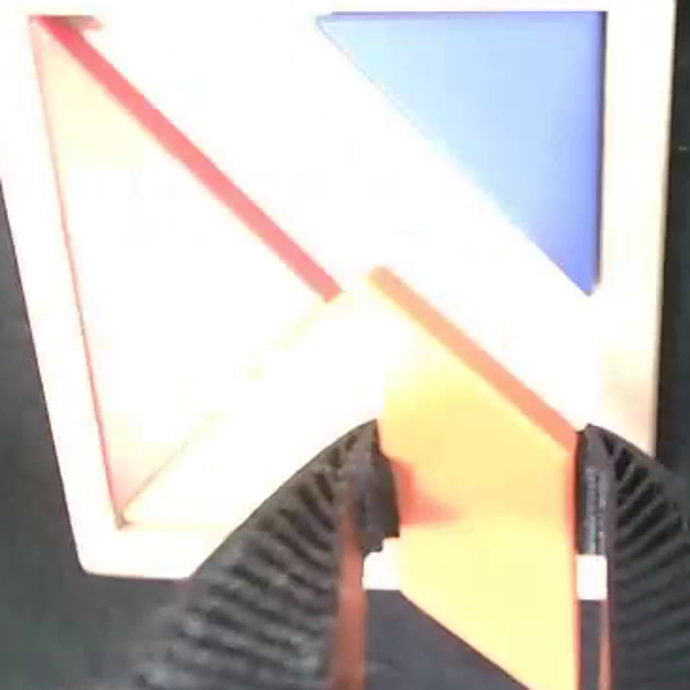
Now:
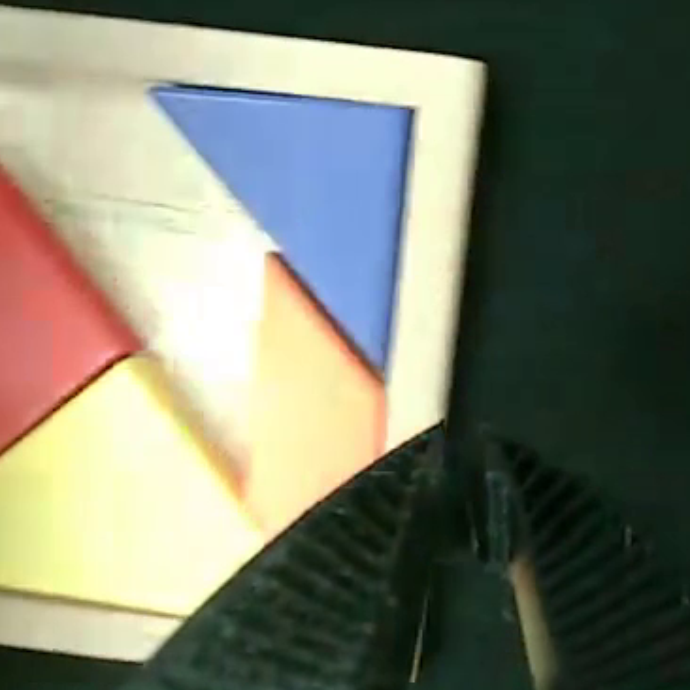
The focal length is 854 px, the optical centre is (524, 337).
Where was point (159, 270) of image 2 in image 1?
[346, 207]
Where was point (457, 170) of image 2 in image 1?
[652, 74]
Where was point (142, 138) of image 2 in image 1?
[311, 72]
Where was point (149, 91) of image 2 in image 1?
[316, 21]
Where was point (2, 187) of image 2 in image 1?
[177, 139]
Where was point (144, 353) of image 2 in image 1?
[342, 290]
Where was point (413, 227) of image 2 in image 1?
[607, 139]
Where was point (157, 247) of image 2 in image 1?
[341, 185]
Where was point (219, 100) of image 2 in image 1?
[390, 24]
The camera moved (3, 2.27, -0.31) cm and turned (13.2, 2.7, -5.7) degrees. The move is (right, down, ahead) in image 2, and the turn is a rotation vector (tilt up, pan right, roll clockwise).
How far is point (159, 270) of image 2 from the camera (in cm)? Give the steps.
Match in image 1: (346, 207)
Lens distortion: small
Corrected for the turn = (346, 207) rotated by (-13.2, -2.7, 5.7) degrees = (310, 385)
Parallax in x = 310 - 159 = 151 px
Pixels from centre = 310 - 524 = -214 px
Depth = (focal length × move right - pixels from centre × move ahead) / parallax = (854 × 3 - (-214) × (-0.31)) / 151 = (2562 - 66.34) / 151 = 2495.66 / 151 = 16.5 cm
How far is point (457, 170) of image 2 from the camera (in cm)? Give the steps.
Match in image 1: (652, 74)
Lens distortion: small
Corrected for the turn = (652, 74) rotated by (-13.2, -2.7, 5.7) degrees = (621, 290)
Parallax in x = 621 - 457 = 164 px
Pixels from centre = 621 - 524 = 97 px
Depth = (focal length × move right - pixels from centre × move ahead) / parallax = (854 × 3 - 97 × (-0.31)) / 164 = (2562 - (-30.07)) / 164 = 2592.07 / 164 = 15.8 cm
